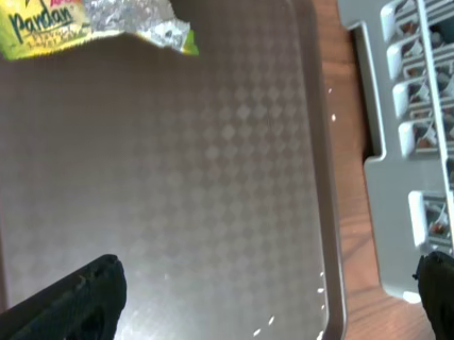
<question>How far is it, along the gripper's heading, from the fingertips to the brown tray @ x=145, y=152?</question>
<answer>Roughly 18.8 centimetres.</answer>
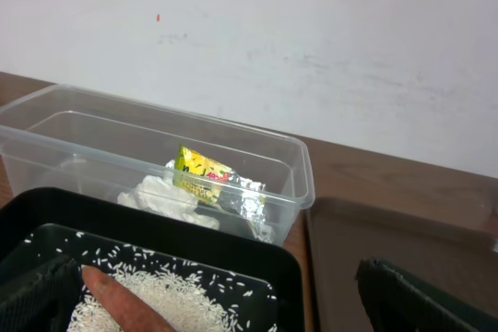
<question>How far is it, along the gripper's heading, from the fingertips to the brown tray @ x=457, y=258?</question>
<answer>Roughly 21.0 centimetres.</answer>
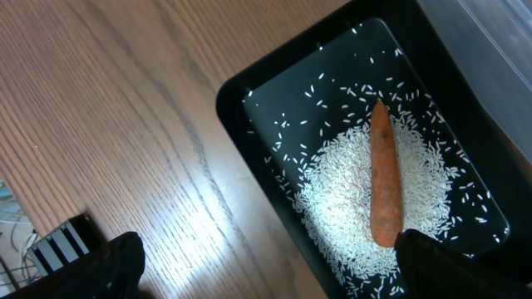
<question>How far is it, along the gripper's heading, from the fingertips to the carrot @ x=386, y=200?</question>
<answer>Roughly 11.9 centimetres.</answer>
